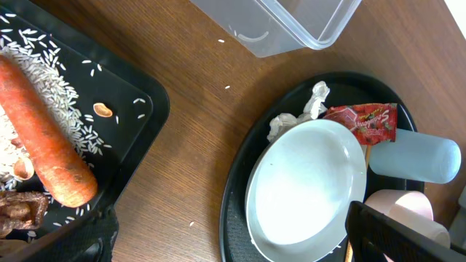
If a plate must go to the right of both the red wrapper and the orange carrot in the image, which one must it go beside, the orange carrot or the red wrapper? the red wrapper
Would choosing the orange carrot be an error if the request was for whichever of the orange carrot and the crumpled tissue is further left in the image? no
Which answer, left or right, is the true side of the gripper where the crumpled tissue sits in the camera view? right
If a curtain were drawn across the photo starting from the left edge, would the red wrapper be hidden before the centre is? no
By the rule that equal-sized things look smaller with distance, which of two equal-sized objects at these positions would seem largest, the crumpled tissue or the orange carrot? the orange carrot
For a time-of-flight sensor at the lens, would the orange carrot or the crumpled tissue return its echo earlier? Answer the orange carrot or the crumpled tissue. the orange carrot
